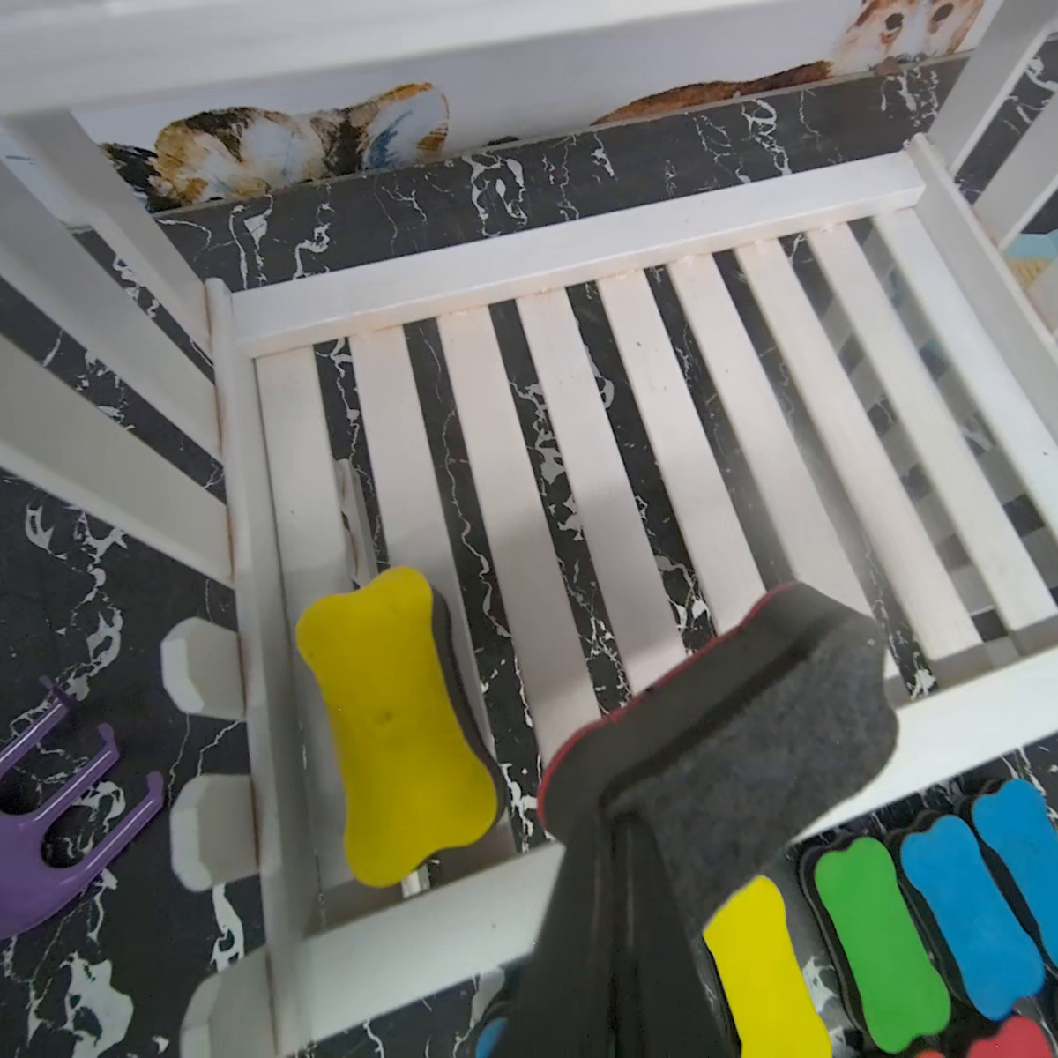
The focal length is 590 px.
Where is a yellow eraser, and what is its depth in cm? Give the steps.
Pixel: (398, 733)
Edges: (351, 594), (436, 853)
Apparent span = sqrt((436 - 351)^2 + (853 - 594)^2) = 273 px
Real span ≈ 6.6 cm
Depth = focal length * real span / apparent span = 590 * 6.6 / 273 = 14.3 cm
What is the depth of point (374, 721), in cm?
15.0
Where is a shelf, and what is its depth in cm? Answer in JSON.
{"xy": [576, 252], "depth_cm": 21.7}
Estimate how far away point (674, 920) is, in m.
0.072
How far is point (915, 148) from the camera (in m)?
0.244
